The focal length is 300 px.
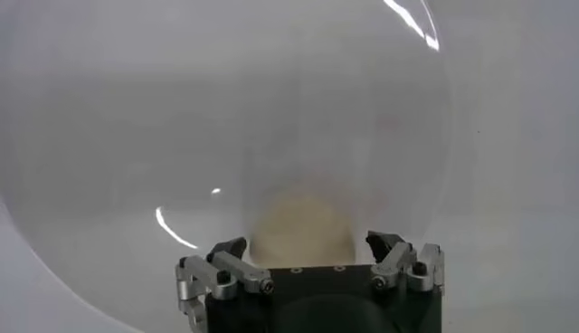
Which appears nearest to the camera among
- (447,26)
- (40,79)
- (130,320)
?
(40,79)

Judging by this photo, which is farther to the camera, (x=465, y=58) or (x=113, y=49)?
(x=465, y=58)

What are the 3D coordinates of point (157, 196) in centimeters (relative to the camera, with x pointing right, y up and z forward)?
(-9.4, -1.7, 20.9)

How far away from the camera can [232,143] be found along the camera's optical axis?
21.4 cm

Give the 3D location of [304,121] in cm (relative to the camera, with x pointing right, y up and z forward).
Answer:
(0.9, 3.7, 22.0)

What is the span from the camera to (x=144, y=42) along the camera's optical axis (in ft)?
0.648

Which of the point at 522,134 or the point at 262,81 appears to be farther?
the point at 522,134

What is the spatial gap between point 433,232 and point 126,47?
0.885ft

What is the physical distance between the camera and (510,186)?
26.2 centimetres

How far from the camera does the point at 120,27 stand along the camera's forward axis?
193 mm

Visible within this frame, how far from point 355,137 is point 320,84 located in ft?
0.156

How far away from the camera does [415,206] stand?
9.45 inches

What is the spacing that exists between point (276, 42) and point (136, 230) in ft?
0.544

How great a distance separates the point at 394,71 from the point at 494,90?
99 millimetres

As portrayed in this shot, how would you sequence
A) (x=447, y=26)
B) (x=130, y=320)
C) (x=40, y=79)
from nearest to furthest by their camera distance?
(x=40, y=79), (x=130, y=320), (x=447, y=26)

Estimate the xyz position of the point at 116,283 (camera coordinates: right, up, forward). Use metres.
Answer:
(-0.124, -0.078, 0.208)

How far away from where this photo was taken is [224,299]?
139mm

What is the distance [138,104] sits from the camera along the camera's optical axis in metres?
0.201

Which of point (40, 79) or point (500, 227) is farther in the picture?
point (500, 227)

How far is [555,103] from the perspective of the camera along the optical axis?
26.3 centimetres

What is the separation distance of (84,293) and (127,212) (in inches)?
2.49

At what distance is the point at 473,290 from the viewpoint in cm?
26.4

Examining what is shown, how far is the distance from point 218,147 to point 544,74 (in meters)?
0.286
